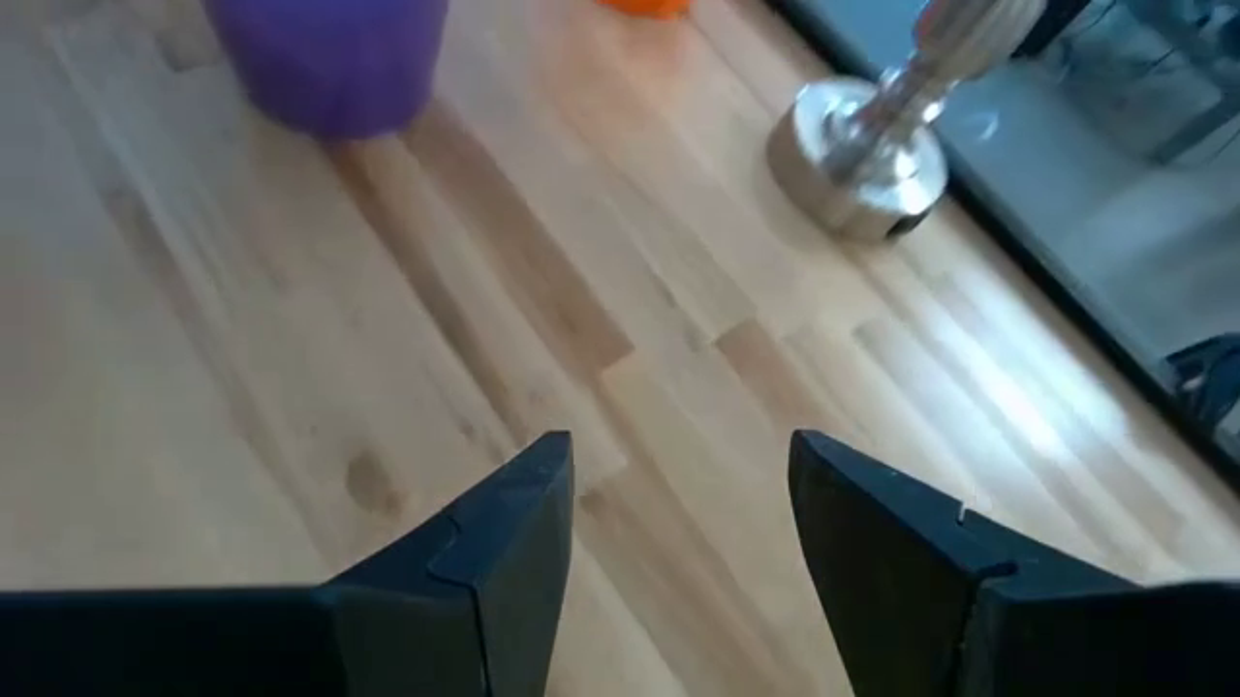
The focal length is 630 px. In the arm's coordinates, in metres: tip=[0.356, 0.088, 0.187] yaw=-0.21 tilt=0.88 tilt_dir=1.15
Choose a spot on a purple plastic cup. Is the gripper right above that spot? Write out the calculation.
Purple plastic cup: pixel (334, 57)
Spot straight below the gripper: (548, 597)
Error right in the image ≈ -0.130 m
Error up in the image ≈ 0.235 m
Image right, in the arm's axes = (cos(yaw), sin(yaw)) = (cos(-0.21), sin(-0.21)) = (0.978, -0.208)
Image up, in the arm's axes = (-sin(yaw), cos(yaw)) = (0.208, 0.978)
Move = error right · image right + error up · image up = -0.130 · (0.978, -0.208) + 0.235 · (0.208, 0.978) = (-0.078, 0.257) m
Target = tip + move = (0.356, 0.088) + (-0.078, 0.257) = (0.278, 0.345) m
Length of the move = √((-0.078)² + 0.257²) = 0.269 m
Lined up (within 0.02 m)? 0.269 ≥ 0.02, so no
